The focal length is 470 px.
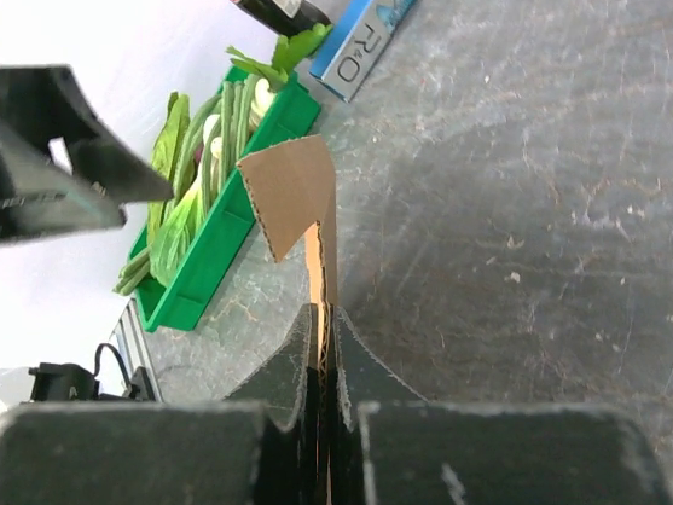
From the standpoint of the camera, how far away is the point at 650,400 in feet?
0.743

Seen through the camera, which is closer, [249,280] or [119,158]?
[119,158]

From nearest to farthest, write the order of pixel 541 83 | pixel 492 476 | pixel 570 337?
pixel 492 476, pixel 570 337, pixel 541 83

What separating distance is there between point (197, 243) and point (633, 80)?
17.95 inches

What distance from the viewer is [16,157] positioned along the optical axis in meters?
0.262

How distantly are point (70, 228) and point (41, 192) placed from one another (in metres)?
0.025

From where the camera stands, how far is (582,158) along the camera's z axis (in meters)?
0.301

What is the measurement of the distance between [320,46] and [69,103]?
0.993 ft

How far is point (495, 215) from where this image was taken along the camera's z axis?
0.334 meters

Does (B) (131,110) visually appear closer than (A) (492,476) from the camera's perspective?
No

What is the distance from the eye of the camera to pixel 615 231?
10.58 inches

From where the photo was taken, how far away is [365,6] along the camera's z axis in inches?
19.55

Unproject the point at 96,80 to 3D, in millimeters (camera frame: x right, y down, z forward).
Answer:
(-375, -269, 728)

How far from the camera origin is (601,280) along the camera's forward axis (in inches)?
10.41

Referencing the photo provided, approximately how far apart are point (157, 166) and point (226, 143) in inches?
7.03

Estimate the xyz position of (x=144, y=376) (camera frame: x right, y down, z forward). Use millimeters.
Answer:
(-279, 180, 677)

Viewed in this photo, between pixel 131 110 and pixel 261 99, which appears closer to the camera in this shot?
pixel 261 99

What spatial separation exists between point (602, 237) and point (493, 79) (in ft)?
0.578

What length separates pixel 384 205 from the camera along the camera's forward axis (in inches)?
16.90

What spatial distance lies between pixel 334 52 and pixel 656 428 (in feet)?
1.458

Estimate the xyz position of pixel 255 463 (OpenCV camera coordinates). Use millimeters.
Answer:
(-6, 16, 36)

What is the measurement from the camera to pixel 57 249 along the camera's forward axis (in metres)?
0.787

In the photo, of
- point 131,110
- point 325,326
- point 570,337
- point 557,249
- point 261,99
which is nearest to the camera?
point 325,326
